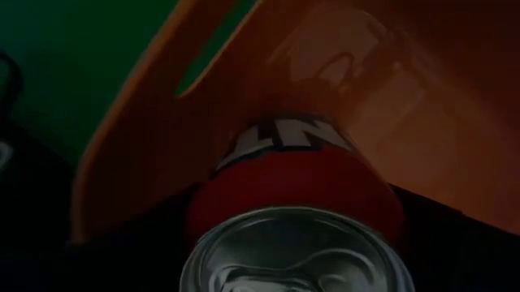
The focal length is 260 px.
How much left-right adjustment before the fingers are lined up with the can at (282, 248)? 4 mm left
